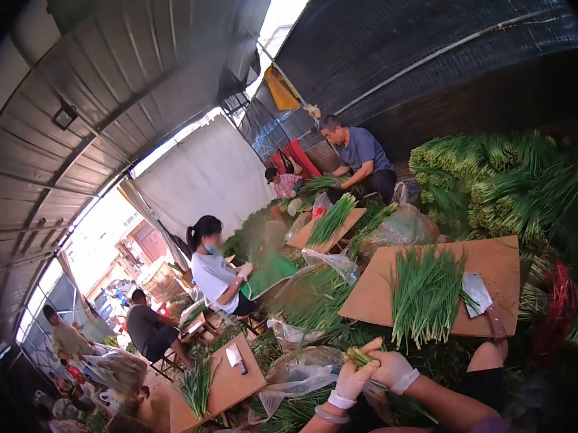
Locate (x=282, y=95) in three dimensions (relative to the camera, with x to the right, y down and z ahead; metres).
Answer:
(-0.084, -1.291, 2.124)

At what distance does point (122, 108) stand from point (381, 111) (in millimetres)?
2861

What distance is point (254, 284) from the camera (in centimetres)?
144.5

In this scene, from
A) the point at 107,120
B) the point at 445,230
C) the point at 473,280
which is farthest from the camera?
the point at 107,120

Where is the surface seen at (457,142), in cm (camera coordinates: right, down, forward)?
(108.9, -47.7, 107.4)

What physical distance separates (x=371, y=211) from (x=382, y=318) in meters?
1.205

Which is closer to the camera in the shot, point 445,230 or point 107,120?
point 445,230

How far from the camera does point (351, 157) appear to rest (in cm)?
172.9

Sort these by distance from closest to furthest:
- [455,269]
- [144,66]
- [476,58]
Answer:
[455,269] < [476,58] < [144,66]

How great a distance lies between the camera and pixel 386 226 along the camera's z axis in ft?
4.078

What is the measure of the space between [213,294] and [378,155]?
5.214 ft

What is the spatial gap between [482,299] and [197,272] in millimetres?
1413

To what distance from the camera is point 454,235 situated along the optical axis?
110.5cm

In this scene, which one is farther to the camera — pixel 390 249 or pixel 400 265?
pixel 390 249

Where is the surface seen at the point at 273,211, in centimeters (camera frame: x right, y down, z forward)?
(-22.1, -7.7, 327.6)

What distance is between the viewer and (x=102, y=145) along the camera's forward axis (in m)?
2.124

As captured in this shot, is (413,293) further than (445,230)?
No

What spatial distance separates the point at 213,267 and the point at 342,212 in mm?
905

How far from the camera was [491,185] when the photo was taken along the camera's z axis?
62.1cm

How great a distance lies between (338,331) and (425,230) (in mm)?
759

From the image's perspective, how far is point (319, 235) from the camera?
4.776 feet

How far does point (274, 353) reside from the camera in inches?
47.58

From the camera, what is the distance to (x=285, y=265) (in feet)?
4.846
